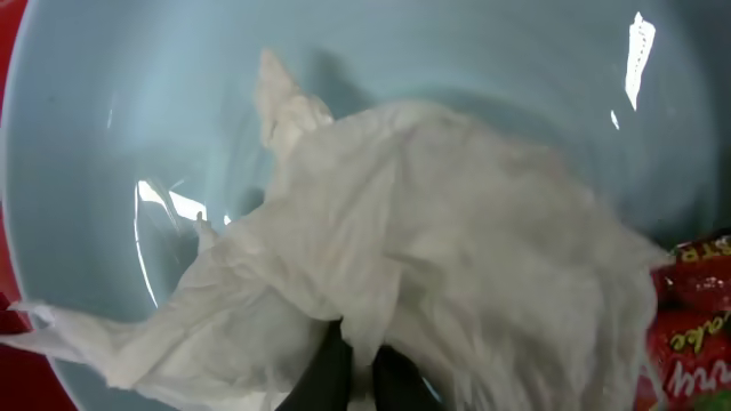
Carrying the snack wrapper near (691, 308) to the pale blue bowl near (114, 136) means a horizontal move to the left in the frame.
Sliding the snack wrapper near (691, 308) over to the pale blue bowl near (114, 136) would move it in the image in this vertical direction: up.
